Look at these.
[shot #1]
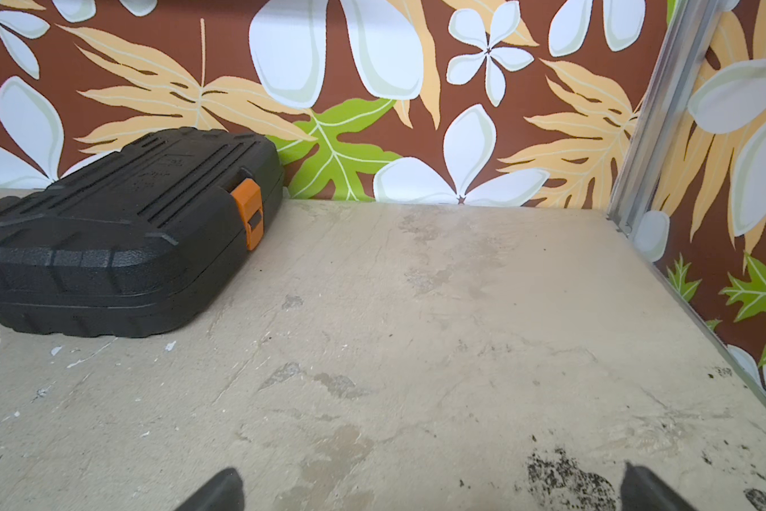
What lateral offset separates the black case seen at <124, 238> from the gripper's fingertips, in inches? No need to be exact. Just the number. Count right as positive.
-8
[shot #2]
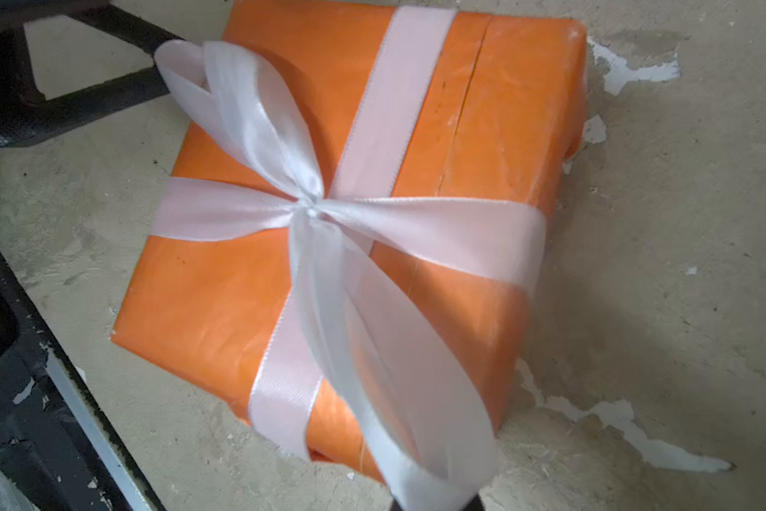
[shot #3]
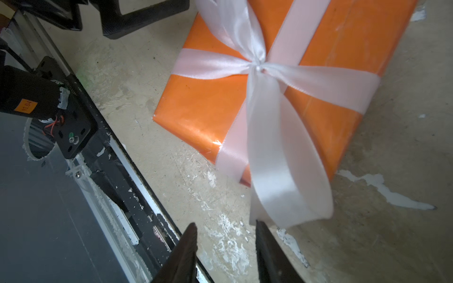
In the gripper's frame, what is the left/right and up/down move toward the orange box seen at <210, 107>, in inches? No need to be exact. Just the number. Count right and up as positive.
0, 2
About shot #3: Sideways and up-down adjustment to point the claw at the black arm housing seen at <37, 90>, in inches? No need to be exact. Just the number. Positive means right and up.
-11, 2
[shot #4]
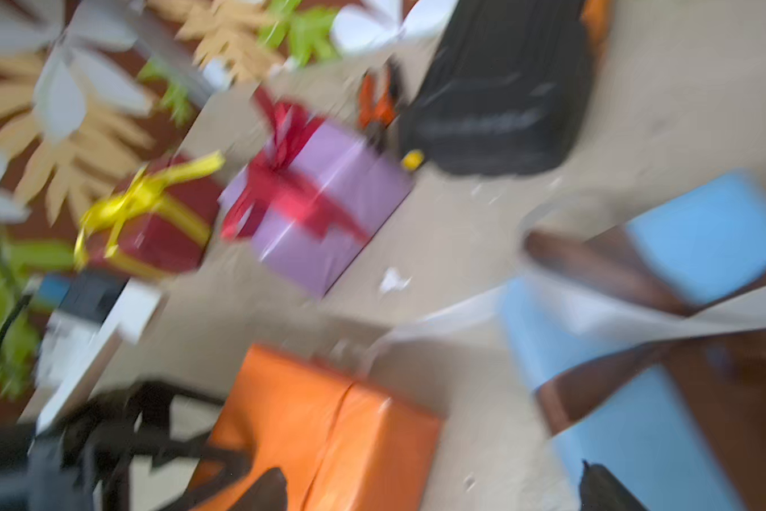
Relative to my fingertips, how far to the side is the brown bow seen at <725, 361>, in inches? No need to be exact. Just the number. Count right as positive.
5
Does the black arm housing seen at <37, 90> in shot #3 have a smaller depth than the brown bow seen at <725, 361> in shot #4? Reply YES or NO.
NO
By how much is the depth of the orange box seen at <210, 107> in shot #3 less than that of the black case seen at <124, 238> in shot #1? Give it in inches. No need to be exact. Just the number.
5
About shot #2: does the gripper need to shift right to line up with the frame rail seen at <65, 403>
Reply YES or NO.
NO
